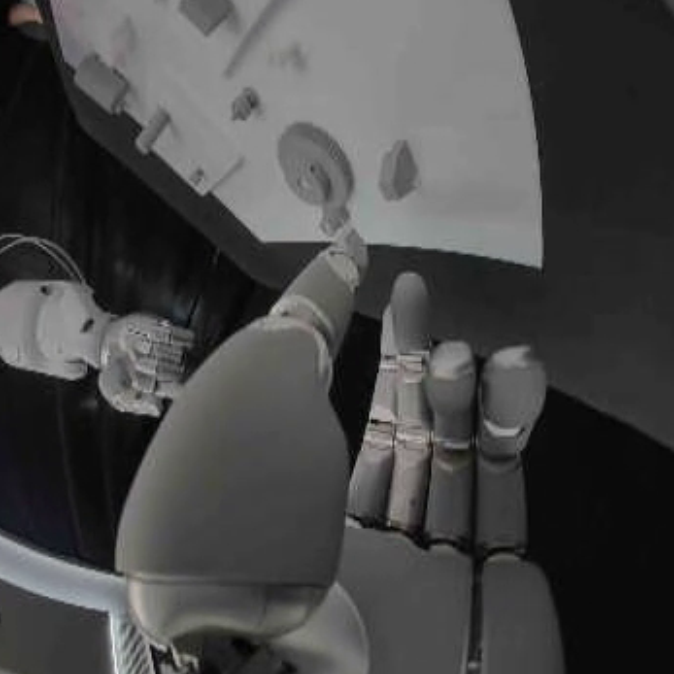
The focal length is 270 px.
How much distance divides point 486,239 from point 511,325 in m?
0.099

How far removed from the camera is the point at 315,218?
26.3cm

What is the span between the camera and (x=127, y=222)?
0.954 meters

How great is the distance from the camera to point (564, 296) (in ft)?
0.478

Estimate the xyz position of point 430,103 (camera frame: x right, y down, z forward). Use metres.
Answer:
(0.044, -0.089, 0.105)

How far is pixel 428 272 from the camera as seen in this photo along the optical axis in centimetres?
23.4

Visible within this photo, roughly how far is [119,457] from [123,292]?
30.43 inches

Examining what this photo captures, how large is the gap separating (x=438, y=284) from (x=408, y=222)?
0.073 meters

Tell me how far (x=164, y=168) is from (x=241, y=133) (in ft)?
1.092

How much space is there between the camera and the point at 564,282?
0.452 ft

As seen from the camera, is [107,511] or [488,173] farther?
[107,511]

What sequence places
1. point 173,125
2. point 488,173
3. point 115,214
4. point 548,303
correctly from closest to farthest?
point 488,173 → point 548,303 → point 173,125 → point 115,214

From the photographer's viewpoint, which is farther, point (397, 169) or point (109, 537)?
point (109, 537)

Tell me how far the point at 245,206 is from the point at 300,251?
0.102 meters

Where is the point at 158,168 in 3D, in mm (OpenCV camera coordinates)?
(-341, -273, 411)

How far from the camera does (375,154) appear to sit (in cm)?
15.2

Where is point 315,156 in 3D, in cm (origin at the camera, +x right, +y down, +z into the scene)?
(-1.4, -9.7, 16.3)

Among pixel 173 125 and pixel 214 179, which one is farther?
pixel 214 179

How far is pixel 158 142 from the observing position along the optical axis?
25.7cm

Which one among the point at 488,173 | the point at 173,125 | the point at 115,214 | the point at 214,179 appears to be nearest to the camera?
the point at 488,173

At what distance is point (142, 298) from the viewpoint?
1.092m

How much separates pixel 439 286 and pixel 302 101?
0.564ft

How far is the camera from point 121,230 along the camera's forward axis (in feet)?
3.091
